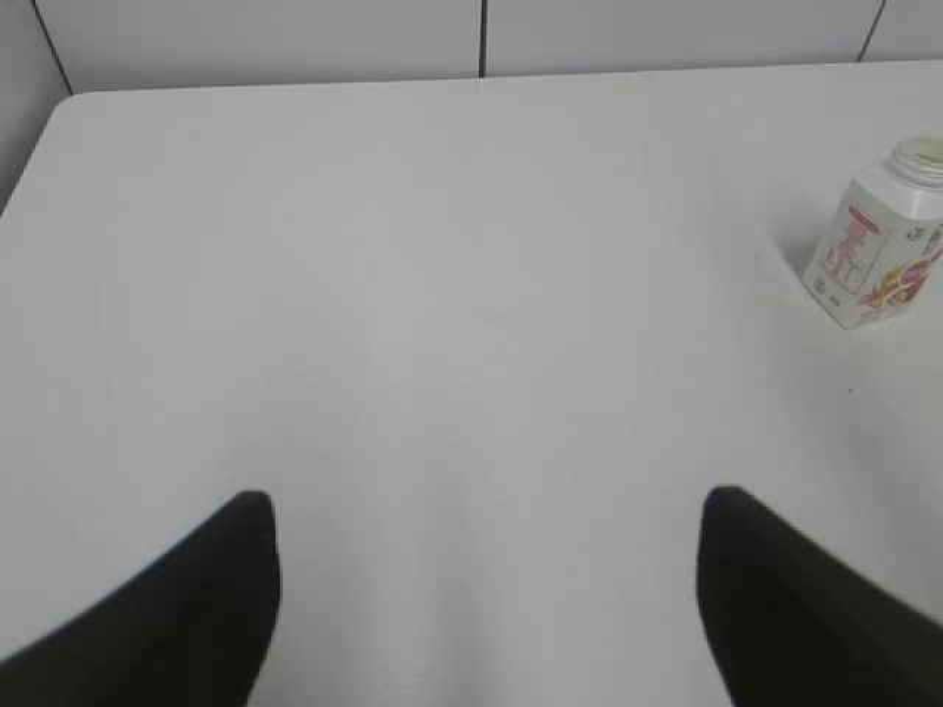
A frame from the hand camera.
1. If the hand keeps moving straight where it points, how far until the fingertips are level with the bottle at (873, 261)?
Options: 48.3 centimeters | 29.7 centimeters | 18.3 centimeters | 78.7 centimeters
29.7 centimeters
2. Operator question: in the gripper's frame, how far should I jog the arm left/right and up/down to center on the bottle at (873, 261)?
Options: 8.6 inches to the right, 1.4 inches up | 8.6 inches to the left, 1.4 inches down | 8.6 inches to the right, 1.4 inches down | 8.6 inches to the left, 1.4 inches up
8.6 inches to the right, 1.4 inches down
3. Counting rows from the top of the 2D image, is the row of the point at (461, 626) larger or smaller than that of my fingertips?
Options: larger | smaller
larger
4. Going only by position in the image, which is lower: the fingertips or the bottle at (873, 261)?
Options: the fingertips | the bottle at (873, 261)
the fingertips
